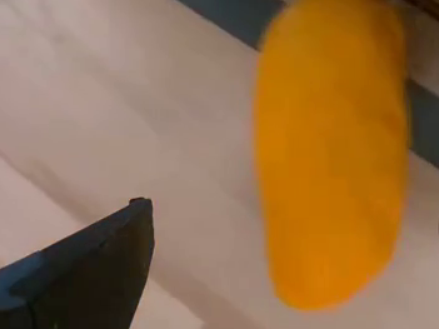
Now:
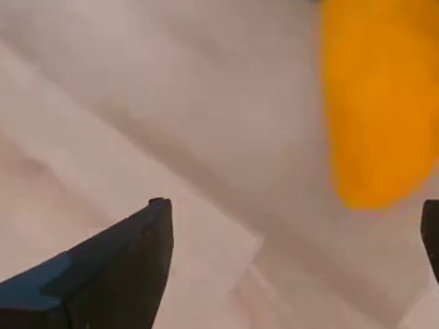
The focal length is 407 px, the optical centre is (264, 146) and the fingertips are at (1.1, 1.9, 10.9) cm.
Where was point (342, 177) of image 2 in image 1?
[275, 277]
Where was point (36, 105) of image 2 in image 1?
out of view
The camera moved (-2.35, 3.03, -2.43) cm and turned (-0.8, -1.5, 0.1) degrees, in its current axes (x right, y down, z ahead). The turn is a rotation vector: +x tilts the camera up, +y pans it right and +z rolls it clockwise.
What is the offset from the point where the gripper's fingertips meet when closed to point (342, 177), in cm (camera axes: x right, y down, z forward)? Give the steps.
In image 1: (275, 277)
Lens distortion: small
With the camera's turn undone = (275, 277) rotated by (0.8, 1.5, -0.1) degrees = (286, 271)
Parallax in y = 271 − 177 = 94 px
Pixels from centre = 271 − 146 = 125 px
Depth = (focal length × move down − pixels from centre × move ahead) / parallax = (407 × 3.03 − 125 × (-2.43)) / 94 = (1233.21 − (-303.75)) / 94 = 1536.96 / 94 = 16.4 cm
Right of the camera = (x − centre x) × depth / focal length = (342 − 264) × 16.4 / 407 = 3.1 cm
Down from the camera = (y − centre y) × depth / focal length = (177 − 146) × 16.4 / 407 = 1.2 cm
Offset = (right, down, depth) − fingertips = (3.1, 1.2, 16.4) − (1.1, 1.9, 10.9) = (2.0, -0.7, 5.5) cm
Between the fingers? no
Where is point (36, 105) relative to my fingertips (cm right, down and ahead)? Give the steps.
In image 1: out of view, so can't triangulate
Depth by eye ≈ 24.8 cm
Right of the camera = (x − centre x) × depth / focal length = (36 − 264) × 24.8 / 407 = -13.9 cm
Down from the camera = (y − centre y) × depth / focal length = (105 − 146) × 24.8 / 407 = -2.5 cm
Offset = (right, down, depth) − fingertips = (-13.9, -2.5, 24.8) − (1.1, 1.9, 10.9) = (-15.0, -4.4, 13.9) cm
Between the fingers? no
